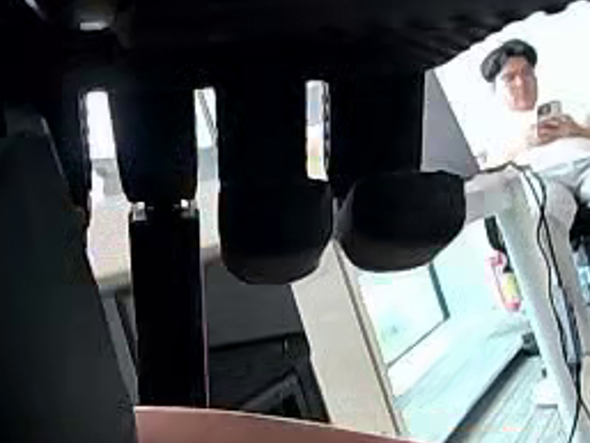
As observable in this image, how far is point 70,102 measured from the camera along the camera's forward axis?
0.082 meters

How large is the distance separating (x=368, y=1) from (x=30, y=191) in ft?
0.109

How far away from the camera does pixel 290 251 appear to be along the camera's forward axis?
0.402 ft

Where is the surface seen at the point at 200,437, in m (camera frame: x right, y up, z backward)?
(-0.013, -0.030, -0.092)

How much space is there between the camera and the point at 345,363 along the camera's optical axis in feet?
1.974

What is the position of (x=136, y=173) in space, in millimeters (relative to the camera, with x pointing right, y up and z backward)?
(-29, 9, -125)

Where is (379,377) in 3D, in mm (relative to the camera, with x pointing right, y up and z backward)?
(77, -145, -639)

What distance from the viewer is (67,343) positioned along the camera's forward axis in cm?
5.7

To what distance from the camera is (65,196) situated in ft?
0.207

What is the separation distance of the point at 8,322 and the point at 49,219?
0.011 m

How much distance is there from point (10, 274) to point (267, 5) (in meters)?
0.031

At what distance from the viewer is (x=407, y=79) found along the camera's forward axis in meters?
0.108

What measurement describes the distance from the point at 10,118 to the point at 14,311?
1.6 cm

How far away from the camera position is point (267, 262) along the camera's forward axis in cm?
12.3

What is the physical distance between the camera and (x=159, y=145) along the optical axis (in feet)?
0.403

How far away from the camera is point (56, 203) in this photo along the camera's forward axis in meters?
0.058
